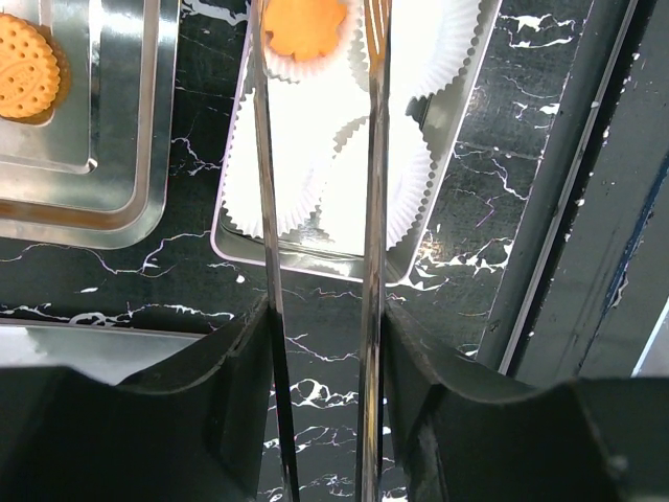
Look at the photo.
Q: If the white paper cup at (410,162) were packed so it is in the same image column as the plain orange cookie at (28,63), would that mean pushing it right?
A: No.
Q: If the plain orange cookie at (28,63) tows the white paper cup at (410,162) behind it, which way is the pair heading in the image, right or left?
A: Left.
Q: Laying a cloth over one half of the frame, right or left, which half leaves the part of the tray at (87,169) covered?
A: Left.
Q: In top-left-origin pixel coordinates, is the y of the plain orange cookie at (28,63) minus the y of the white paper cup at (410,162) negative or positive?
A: Negative.
